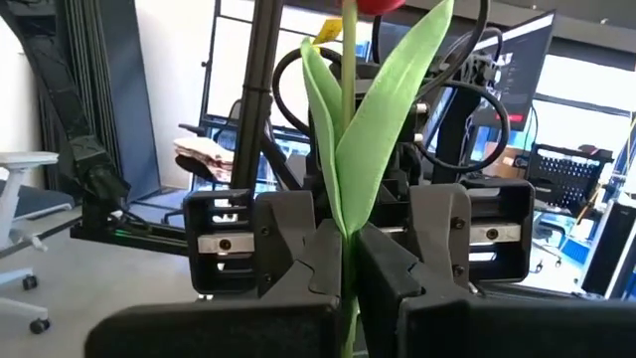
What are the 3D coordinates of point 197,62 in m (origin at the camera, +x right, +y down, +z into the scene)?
(-1.190, -1.101, 3.009)

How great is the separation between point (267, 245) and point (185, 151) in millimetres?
2568

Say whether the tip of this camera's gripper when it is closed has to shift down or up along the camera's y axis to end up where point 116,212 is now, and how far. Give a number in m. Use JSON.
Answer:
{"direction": "down", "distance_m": 0.040}

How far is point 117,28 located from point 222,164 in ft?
4.921

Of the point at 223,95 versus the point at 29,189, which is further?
the point at 223,95

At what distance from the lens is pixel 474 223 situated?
0.501 feet

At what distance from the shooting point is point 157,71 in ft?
9.872

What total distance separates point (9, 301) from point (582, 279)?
10.598 ft

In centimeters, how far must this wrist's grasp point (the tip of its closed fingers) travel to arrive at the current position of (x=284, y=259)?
4.0

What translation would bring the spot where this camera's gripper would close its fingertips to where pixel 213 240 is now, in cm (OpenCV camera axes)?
(-6.2, 0.9, 4.1)

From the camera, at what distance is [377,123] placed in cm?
10.0

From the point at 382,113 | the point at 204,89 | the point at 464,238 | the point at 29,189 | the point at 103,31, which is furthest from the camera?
the point at 204,89

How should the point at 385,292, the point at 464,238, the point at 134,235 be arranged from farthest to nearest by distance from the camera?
the point at 134,235 → the point at 464,238 → the point at 385,292

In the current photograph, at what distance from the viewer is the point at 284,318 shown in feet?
0.114

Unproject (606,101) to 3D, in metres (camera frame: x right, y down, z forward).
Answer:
(2.781, -0.770, 3.162)

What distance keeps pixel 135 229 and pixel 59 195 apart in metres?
1.462

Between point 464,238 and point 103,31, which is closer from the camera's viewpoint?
point 464,238

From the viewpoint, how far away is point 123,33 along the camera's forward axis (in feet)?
8.802

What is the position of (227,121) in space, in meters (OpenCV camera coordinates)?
(-0.886, -0.529, 2.940)

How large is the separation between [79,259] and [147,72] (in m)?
1.812

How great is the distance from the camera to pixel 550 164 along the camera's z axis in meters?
2.126

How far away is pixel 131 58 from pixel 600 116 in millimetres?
4478

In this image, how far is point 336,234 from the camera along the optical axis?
93 millimetres

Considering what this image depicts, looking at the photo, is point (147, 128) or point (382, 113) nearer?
point (382, 113)

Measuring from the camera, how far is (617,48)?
9.928 ft

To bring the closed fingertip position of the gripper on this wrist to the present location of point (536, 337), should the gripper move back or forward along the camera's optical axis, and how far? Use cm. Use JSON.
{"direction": "back", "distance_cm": 7.3}

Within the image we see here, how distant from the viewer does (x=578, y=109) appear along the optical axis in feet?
10.456
